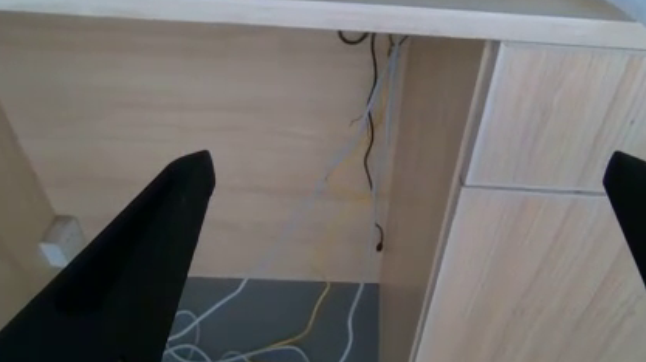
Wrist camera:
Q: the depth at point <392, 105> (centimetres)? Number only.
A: 92.0
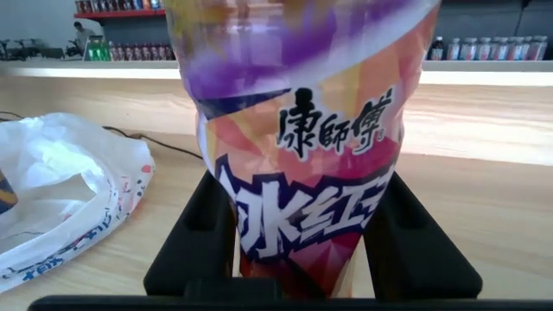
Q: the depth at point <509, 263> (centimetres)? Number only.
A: 27.7
